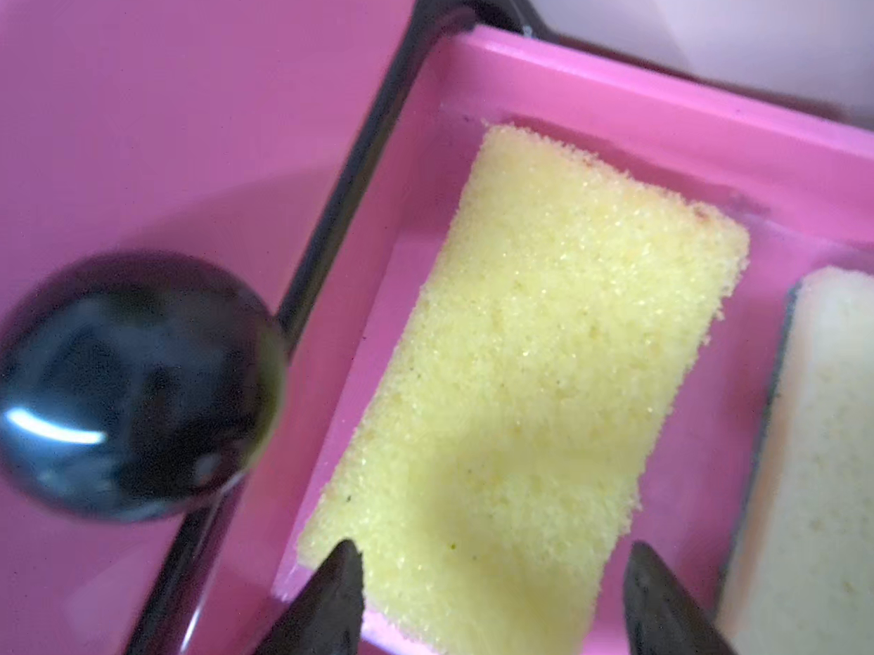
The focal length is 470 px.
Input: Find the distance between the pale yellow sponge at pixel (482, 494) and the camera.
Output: About 11.3 cm
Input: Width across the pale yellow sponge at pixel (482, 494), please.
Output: About 6.6 cm
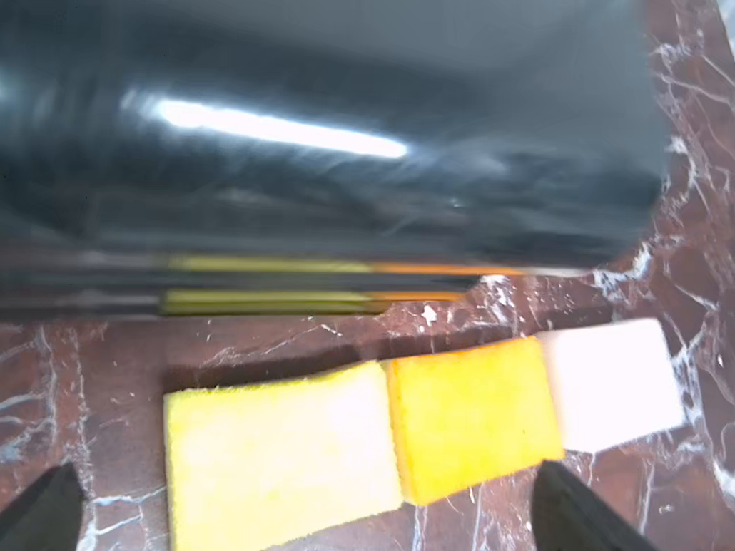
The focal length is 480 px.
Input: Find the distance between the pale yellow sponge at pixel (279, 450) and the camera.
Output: About 22.9 cm
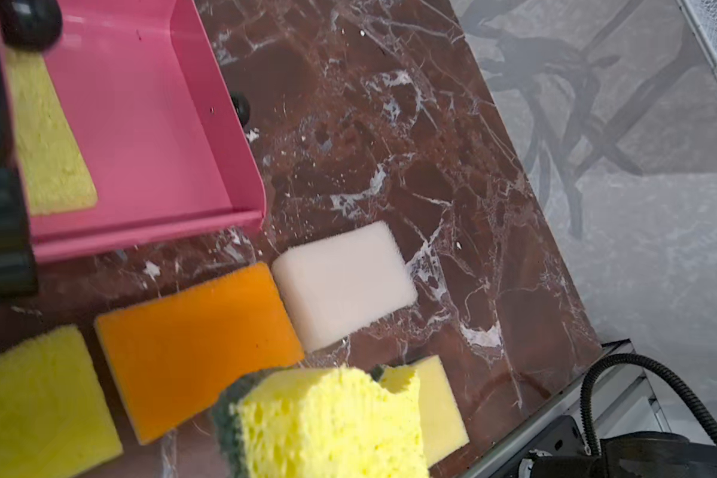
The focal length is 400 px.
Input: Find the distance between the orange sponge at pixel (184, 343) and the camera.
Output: About 24.2 cm
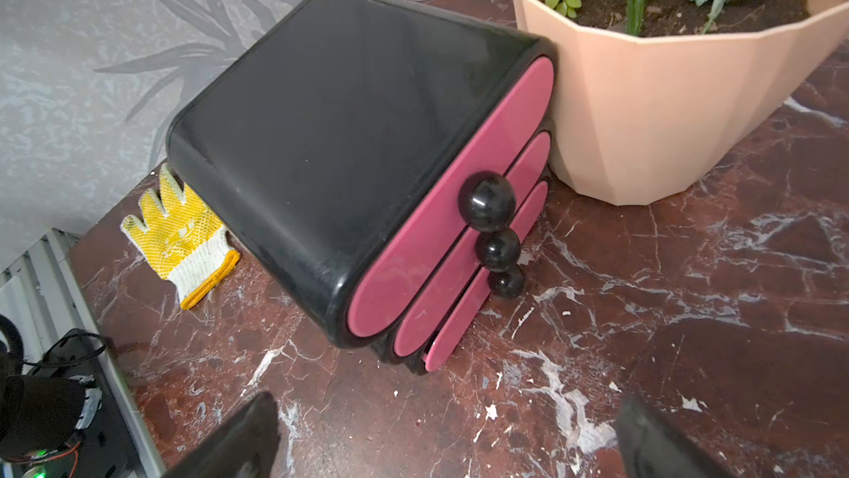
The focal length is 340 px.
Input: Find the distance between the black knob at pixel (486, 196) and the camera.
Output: About 17.3 cm
